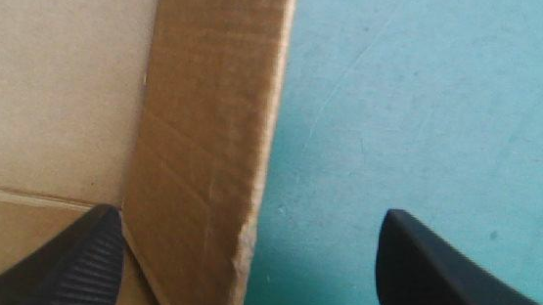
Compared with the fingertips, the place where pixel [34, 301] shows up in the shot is lower.
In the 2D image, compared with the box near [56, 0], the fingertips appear lower.
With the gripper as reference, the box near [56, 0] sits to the left.
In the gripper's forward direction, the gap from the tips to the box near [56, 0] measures 10 centimetres.
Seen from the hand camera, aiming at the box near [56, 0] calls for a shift up.
